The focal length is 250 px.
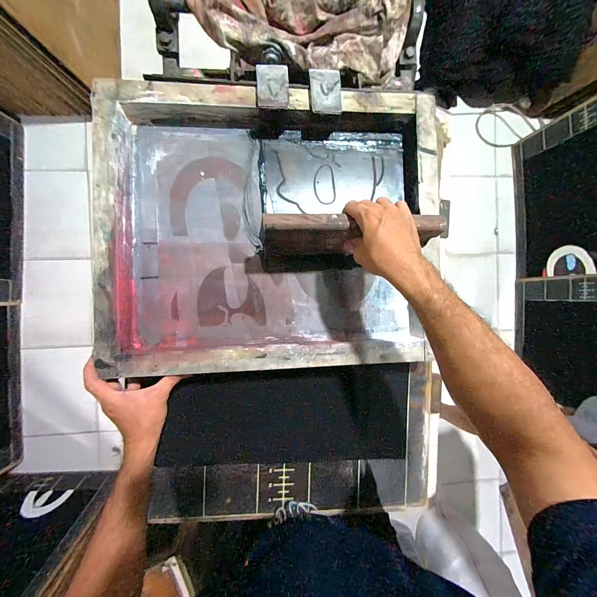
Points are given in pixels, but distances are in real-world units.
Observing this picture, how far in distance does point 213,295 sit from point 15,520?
1.472 metres

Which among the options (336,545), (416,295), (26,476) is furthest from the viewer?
(26,476)

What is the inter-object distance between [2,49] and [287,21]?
46.13 inches

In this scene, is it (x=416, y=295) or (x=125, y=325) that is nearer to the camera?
(x=416, y=295)

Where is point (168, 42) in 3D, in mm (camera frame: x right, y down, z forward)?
(-240, -474, 469)

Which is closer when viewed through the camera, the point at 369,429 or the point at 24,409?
the point at 369,429

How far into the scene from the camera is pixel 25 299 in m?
1.156

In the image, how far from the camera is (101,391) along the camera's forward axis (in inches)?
14.14

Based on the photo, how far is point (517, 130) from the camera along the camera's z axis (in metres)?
1.243

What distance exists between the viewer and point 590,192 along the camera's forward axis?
40.59 inches

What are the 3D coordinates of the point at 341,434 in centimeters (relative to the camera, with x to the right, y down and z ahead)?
(8.9, 28.1, 52.4)

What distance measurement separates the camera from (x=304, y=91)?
443 mm

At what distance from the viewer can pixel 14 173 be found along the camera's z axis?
1.101 metres

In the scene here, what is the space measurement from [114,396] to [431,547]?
160.2cm

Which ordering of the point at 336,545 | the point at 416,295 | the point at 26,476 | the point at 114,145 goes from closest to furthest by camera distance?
the point at 416,295
the point at 114,145
the point at 336,545
the point at 26,476

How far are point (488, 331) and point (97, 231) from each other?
1.818 feet

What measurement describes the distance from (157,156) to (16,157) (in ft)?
4.009

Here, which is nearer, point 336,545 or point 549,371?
point 336,545

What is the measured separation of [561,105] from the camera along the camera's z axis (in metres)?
1.190

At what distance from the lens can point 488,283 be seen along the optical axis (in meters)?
1.319

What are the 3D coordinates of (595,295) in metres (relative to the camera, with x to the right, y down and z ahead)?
(1.198, -0.014, 1.022)

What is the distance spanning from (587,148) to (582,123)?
0.346 ft

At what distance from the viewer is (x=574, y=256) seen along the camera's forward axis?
3.507ft
